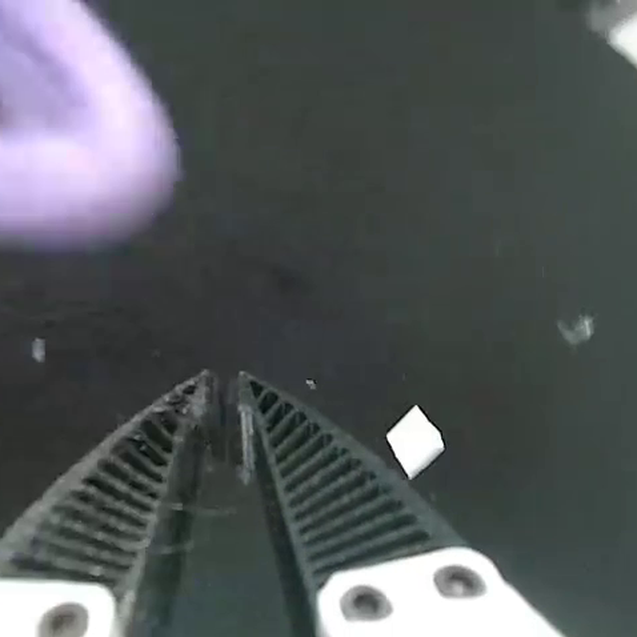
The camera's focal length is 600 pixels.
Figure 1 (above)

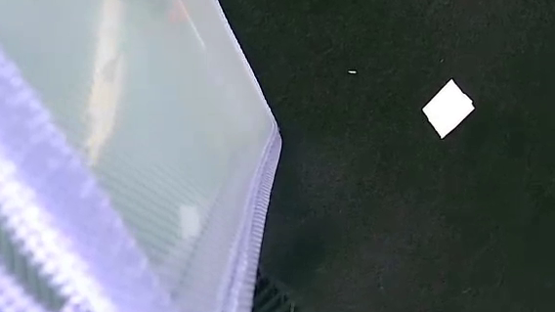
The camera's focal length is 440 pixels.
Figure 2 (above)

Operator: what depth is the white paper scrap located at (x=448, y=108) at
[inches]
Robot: ~9.9 inches
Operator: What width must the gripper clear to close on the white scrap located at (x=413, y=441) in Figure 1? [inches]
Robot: ~1.0 inches
